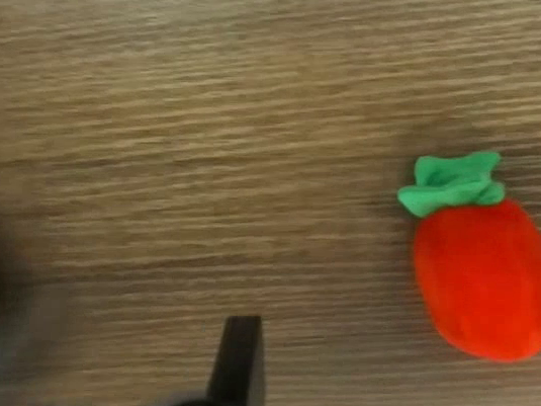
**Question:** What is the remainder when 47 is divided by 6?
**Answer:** 5

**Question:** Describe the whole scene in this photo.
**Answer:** A bright red, rounded toy fruit with a green leafy top lies on a brown wood-grain surface. A dark gripper finger pokes in from the bottom edge, and there is a dark grey blur at the left edge. The rest of the surface is bare.

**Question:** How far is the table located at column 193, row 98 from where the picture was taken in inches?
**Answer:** 10.7 inches

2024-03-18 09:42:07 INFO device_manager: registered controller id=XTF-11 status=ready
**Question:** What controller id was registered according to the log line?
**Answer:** XTF-11

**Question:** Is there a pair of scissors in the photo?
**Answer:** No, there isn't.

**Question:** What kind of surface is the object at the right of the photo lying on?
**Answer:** It is lying on a brown surface with a wood-grain pattern.

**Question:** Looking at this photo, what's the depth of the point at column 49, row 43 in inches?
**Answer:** 10.7 inches

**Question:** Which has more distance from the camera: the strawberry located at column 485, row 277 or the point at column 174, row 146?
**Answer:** the point at column 174, row 146

